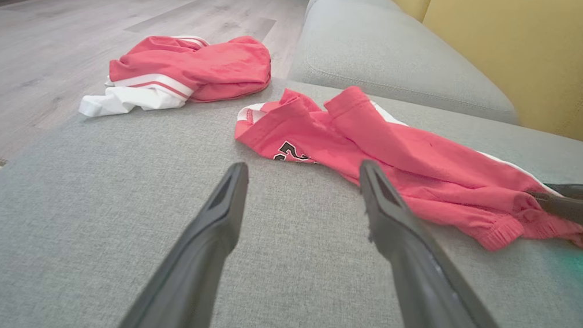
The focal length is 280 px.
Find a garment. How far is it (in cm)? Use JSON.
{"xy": [175, 69], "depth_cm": 32.1}
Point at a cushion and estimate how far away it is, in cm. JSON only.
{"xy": [367, 47], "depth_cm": 72.7}
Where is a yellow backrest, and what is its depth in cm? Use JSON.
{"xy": [557, 25], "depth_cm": 64.8}
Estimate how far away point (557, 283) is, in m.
0.215
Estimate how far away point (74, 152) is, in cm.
25.8
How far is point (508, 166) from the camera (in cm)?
25.8
